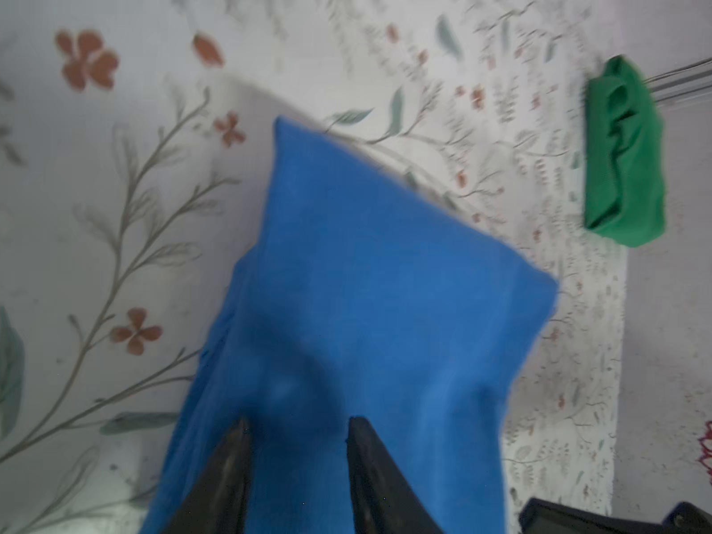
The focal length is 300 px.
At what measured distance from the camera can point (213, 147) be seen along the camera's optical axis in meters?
0.104

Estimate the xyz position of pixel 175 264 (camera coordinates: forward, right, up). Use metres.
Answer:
(0.096, -0.064, 0.001)

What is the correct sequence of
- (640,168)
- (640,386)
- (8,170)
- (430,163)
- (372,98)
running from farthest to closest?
(640,386) > (640,168) > (430,163) > (372,98) > (8,170)

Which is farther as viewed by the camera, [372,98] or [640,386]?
[640,386]

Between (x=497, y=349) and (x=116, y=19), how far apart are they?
8.19 inches

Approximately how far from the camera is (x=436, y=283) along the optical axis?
135mm

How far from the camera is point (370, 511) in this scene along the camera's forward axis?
73 millimetres

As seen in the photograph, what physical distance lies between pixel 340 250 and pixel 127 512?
0.357 ft

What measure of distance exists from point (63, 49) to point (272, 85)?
69 mm

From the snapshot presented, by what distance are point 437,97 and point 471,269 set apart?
111mm

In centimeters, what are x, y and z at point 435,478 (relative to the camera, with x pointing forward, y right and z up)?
(14.3, 3.4, -8.9)

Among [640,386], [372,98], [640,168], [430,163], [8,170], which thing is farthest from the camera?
[640,386]

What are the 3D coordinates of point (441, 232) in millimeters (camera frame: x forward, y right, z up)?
(139, 36, 14)

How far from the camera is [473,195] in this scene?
0.229m

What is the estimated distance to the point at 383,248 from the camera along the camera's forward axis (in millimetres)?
117

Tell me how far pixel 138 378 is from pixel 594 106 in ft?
1.606

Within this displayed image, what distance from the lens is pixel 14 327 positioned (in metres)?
0.068

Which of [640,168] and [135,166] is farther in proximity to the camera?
[640,168]

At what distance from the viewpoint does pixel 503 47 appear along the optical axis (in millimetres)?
254

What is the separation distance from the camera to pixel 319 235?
0.334ft

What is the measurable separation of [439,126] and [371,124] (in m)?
0.061

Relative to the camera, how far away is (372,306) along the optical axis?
0.379ft

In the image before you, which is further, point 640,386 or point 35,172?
point 640,386
